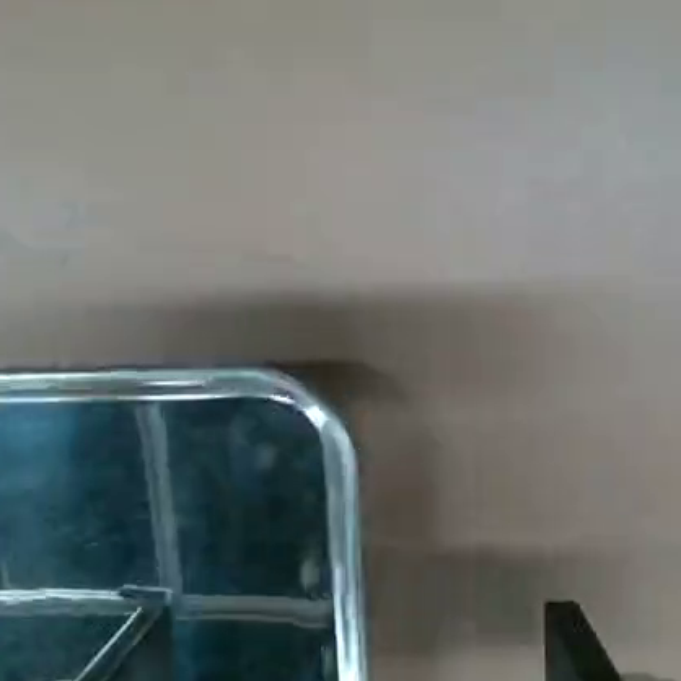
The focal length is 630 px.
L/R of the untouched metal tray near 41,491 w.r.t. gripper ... Left.
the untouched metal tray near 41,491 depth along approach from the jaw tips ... 1.7 centimetres.
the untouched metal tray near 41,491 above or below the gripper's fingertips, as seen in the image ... Above.
